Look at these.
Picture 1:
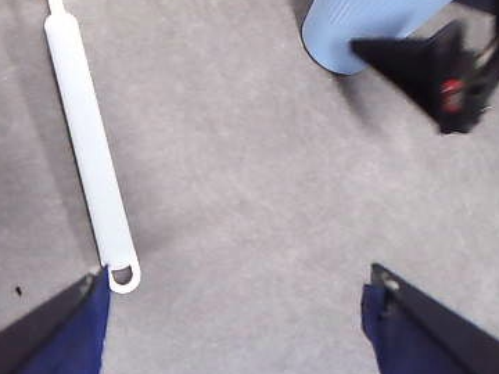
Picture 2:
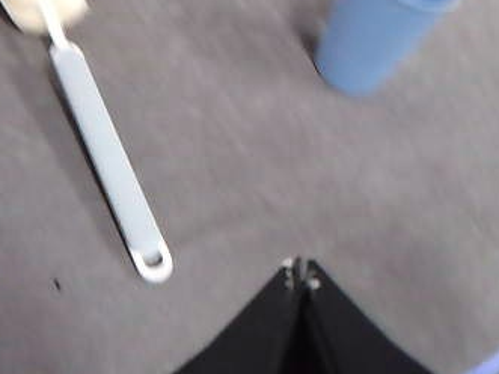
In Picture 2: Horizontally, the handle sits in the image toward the left.
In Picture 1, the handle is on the left.
